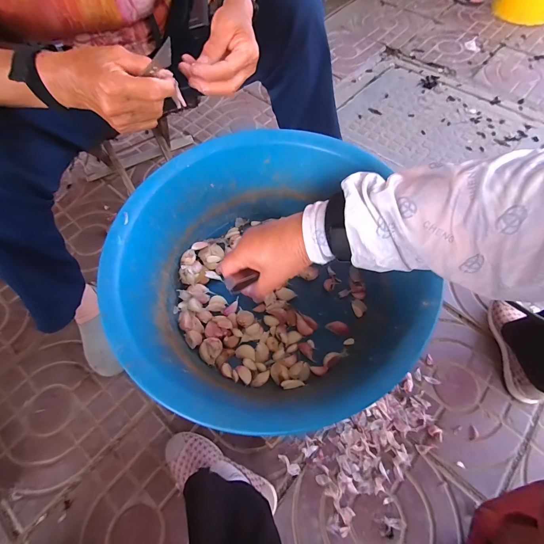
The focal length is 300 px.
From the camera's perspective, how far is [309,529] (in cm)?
54.3

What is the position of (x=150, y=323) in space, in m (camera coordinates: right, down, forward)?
(-0.131, 0.055, 0.325)

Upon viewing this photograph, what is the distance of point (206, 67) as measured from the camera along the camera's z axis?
1.211ft

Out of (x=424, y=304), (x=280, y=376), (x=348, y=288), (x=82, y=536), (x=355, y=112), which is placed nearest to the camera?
(x=424, y=304)

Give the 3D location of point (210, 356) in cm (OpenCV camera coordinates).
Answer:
(-7.7, 10.7, 38.0)

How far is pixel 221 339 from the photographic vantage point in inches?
15.28

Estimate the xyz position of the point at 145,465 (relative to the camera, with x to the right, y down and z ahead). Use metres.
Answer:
(-0.259, 0.395, 0.614)

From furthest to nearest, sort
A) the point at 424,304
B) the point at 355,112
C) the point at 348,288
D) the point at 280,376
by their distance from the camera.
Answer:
the point at 355,112, the point at 348,288, the point at 280,376, the point at 424,304

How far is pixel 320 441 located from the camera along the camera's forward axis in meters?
0.608

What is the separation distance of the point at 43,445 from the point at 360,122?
127.8 cm

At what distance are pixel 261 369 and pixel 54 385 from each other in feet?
1.854

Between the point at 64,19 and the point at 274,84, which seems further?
the point at 274,84

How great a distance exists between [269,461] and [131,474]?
0.898 ft

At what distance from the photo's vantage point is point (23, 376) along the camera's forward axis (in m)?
0.681

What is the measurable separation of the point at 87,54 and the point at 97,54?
0.42 inches

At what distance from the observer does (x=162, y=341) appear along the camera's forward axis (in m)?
0.331

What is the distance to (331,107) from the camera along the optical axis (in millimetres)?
645

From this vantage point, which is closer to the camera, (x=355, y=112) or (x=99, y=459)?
(x=99, y=459)

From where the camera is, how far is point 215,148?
1.257 feet

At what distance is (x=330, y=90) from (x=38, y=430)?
3.020 feet

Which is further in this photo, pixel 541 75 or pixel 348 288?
pixel 541 75

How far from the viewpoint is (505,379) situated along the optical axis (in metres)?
0.650

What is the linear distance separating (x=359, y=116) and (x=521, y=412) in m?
1.000
